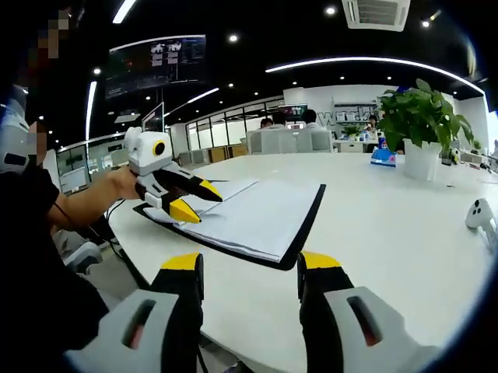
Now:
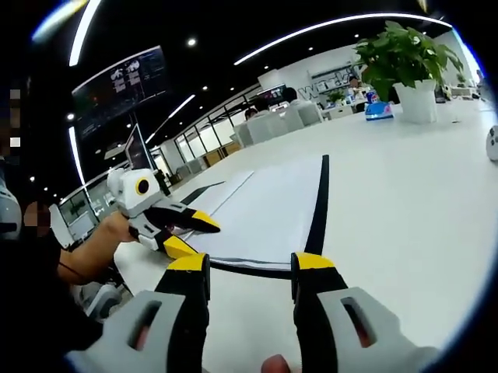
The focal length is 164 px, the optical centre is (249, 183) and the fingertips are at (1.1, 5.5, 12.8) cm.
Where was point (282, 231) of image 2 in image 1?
[274, 233]
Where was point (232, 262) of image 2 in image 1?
[230, 245]
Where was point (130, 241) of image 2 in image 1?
[132, 198]
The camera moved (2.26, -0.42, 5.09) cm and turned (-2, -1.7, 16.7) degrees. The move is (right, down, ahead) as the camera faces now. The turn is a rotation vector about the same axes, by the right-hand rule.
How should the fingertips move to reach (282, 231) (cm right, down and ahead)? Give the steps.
In image 1: (274, 233)
Lens distortion: small
Without the rotation = (274, 233) rotated by (2, 1.7, -16.7) degrees = (291, 217)
Parallax in y = 217 − 231 = -14 px
Pixels from centre = 217 − 183 = 34 px
Depth = (focal length × move down − pixels from centre × move ahead) / parallax = (164 × (-0.42) − 34 × 5.09) / (-14) = (-68.88 − 173.06) / (-14) = -241.94 / (-14) = 17.3 cm
Right of the camera ≈ 3.6 cm
Down from the camera ≈ 5.2 cm
Offset = (right, down, depth) − fingertips = (3.6, 5.2, 17.3) − (1.1, 5.5, 12.8) = (2.5, -0.3, 4.5) cm
Between the fingers? no
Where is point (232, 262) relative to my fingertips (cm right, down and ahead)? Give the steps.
In image 1: (230, 245)
Lens distortion: small
Without the rotation = (230, 245) rotated by (2, 1.7, -16.7) degrees = (253, 241)
Parallax in x = 253 − 232 = 21 px
Pixels from centre = 253 − 249 = 4 px
Depth = (focal length × move right − pixels from centre × move ahead) / parallax = (164 × 2.26 − 4 × 5.09) / 21 = (370.64 − 20.36) / 21 = 350.28 / 21 = 16.7 cm
Right of the camera ≈ -2.0 cm
Down from the camera ≈ 8.7 cm
Offset = (right, down, depth) − fingertips = (-2.0, 8.7, 16.7) − (1.1, 5.5, 12.8) = (-3.1, 3.2, 3.9) cm
Between the fingers? no
